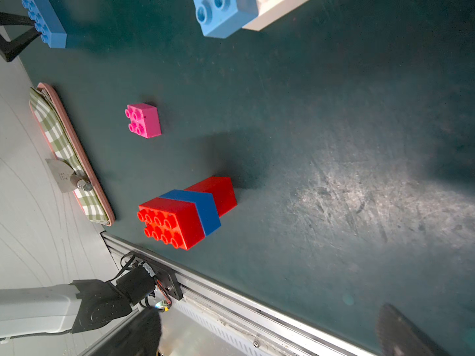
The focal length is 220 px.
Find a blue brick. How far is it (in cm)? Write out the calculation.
Pixel: (222, 15)
Edges: (197, 19), (253, 19)
Apparent size = 253 − 197 = 56 px
Physical size ≈ 3.4 cm
Distance from the camera = focal length × physical size / apparent size = 220 × 3.4 / 56 = 13.4 cm
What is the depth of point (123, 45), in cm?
26.8
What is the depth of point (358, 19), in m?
0.125
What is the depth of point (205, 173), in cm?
26.0
